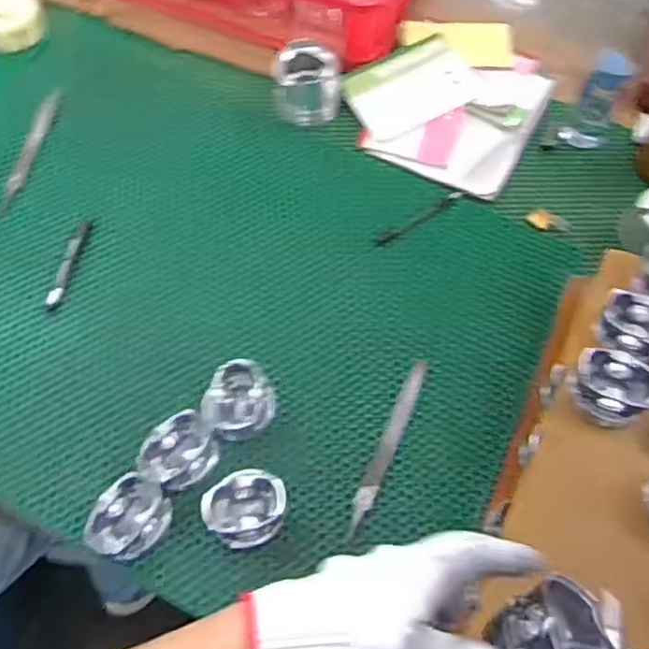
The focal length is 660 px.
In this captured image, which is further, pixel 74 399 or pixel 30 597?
pixel 30 597

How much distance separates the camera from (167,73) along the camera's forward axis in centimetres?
107.7

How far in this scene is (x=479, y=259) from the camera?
3.006ft

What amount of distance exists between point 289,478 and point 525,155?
592 mm

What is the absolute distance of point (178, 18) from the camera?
43.90 inches

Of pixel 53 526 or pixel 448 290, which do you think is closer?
pixel 53 526

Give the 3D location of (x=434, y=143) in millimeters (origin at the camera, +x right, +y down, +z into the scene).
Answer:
(170, -280, 996)

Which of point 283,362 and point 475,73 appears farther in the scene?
point 475,73

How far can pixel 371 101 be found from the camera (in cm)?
102.0

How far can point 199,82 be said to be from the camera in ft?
3.49

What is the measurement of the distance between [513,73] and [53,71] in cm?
75.3

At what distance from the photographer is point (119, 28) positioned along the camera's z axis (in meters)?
1.14

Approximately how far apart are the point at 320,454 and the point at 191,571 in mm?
185

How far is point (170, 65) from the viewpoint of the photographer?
1086mm

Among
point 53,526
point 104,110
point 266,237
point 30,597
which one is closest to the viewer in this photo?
point 53,526

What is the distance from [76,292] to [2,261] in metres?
0.11

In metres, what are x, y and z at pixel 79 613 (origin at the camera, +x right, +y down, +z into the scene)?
(-0.451, 0.533, 1.307)

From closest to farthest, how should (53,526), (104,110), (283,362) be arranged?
1. (53,526)
2. (283,362)
3. (104,110)

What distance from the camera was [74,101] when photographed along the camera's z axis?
3.423 ft

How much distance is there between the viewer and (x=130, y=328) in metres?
0.88

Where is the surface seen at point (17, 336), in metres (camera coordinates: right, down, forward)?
(-0.382, 0.012, 0.862)

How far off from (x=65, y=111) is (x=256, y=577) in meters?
0.74

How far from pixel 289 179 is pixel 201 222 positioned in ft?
0.47
